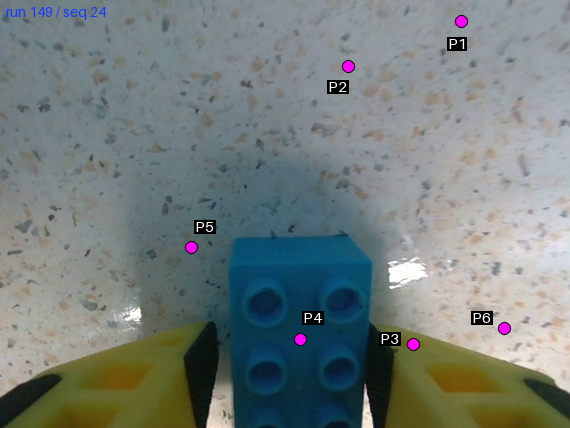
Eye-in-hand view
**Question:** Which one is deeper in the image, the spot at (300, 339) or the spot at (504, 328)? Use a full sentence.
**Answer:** Of the spot at (504, 328) and the spot at (300, 339), the one farther from the camera is the spot at (504, 328).

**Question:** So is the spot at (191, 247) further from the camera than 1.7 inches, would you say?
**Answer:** Yes.

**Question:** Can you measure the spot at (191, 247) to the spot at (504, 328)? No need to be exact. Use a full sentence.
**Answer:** The 3D distance between the spot at (191, 247) and the spot at (504, 328) comes to 4 inches.

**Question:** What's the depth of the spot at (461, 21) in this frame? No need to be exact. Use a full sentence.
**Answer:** Along the camera's viewing axis, the spot at (461, 21) is 3 inches out.

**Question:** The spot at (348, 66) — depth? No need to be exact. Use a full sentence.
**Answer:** Relative to the camera, the spot at (348, 66) sits at a depth of 3 inches.

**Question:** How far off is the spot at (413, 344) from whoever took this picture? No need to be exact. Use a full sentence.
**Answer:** The distance from the camera to the spot at (413, 344) is 3 inches.

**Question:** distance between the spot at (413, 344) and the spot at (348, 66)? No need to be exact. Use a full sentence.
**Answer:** Measured point to point, the spot at (413, 344) and the spot at (348, 66) are 3 inches apart.

